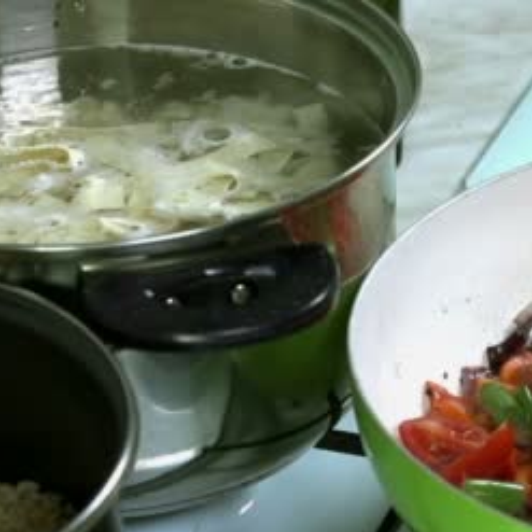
<question>Of the pot handle at x=214, y=298 and the spot at pixel x=229, y=39, which has the smaller depth?</question>
<answer>pot handle at x=214, y=298</answer>
<question>Give me the range from the camera to the spot at pixel x=22, y=339. In meters, please. Digits only.</question>
<answer>0.840</answer>
<question>Next, the distance between the pot handle at x=214, y=298 and the spot at pixel x=229, y=39. In meters, please. Digits only.</question>
<answer>0.212</answer>
<question>Let me know the depth of the spot at pixel x=444, y=513. In meters, please. Digits only.</question>
<answer>0.818</answer>
<question>does the camera sit more than 0.66 metres from the spot at pixel x=255, y=74</question>
<answer>Yes.</answer>
<question>Can you measure the spot at pixel x=22, y=339 to the spot at pixel x=444, y=513? In meters, please. Digits only.</question>
<answer>0.154</answer>
